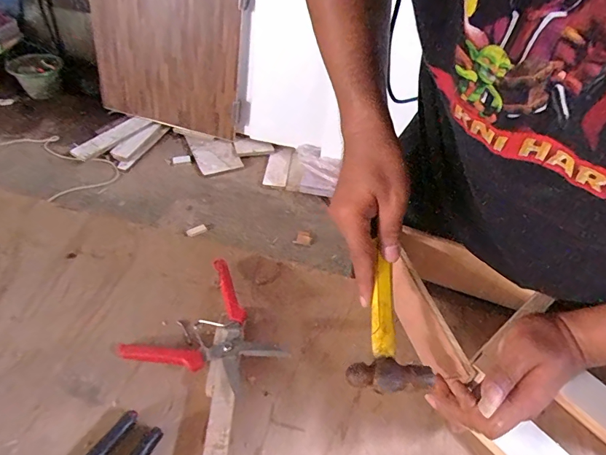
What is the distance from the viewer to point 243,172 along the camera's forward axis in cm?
169.6

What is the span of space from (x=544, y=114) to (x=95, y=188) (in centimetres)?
160.4

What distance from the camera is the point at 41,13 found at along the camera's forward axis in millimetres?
1777

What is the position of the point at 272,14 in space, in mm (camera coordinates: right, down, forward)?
(-120, -842, 1614)

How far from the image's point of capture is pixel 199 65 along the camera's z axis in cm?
155.3

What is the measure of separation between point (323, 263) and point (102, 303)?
1.070 meters

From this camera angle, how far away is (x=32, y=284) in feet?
1.594

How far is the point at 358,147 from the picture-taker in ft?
1.270

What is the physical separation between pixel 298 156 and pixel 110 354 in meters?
1.387

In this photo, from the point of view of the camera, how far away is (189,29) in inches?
57.87

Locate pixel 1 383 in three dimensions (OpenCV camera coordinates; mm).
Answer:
(-304, 158, 411)

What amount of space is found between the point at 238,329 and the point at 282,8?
1573 mm

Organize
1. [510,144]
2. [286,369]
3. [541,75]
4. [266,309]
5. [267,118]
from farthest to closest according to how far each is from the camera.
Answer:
[267,118]
[266,309]
[286,369]
[510,144]
[541,75]

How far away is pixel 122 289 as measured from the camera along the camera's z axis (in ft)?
1.628

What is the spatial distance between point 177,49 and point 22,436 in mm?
1422

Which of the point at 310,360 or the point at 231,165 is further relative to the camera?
the point at 231,165

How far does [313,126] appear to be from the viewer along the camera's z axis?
5.718ft

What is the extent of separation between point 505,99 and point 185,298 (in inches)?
15.92

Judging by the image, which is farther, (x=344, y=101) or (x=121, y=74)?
(x=121, y=74)

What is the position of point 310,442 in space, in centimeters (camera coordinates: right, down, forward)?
(0.8, 21.1, 40.0)

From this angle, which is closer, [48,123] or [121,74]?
[121,74]

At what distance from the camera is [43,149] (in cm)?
168.3

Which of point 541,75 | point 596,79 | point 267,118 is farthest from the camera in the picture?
point 267,118
